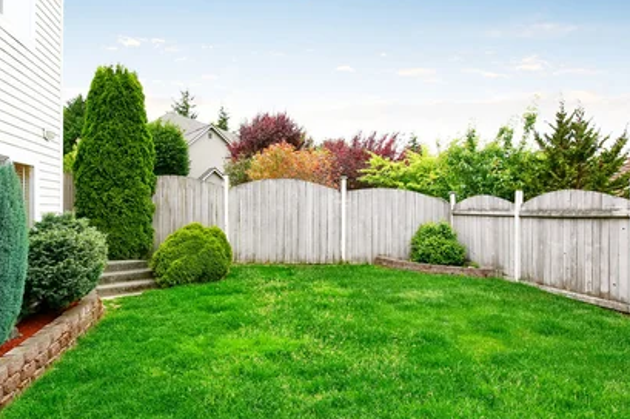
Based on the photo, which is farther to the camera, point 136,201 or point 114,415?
point 136,201

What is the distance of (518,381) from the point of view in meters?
3.82

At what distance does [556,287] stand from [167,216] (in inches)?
304

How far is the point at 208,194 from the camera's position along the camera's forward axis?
1104cm

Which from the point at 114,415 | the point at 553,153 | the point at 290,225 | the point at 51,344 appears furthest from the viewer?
the point at 553,153

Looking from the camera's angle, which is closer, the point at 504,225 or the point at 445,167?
the point at 504,225

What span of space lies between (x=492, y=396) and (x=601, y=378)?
3.73 feet

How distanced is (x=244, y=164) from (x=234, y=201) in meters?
10.5

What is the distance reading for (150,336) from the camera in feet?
17.0

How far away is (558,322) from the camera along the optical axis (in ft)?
19.0

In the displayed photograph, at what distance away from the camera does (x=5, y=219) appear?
4.09m

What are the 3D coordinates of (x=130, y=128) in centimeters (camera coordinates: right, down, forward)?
(-356, -155, 955)

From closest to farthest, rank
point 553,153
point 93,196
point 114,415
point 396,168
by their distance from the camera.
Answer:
1. point 114,415
2. point 93,196
3. point 553,153
4. point 396,168

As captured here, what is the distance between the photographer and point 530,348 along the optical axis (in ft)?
15.6

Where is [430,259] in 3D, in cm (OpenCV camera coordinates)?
(246, 108, 1059)

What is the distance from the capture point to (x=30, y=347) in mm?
4089

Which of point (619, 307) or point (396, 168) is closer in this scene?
point (619, 307)

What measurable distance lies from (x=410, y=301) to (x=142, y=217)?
5615 millimetres

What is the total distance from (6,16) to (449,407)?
6.61 metres

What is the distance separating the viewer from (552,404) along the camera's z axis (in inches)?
132

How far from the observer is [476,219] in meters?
10.5

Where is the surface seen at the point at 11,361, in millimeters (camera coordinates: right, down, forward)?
(-2332, 1168, 3726)

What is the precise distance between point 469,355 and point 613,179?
548 inches
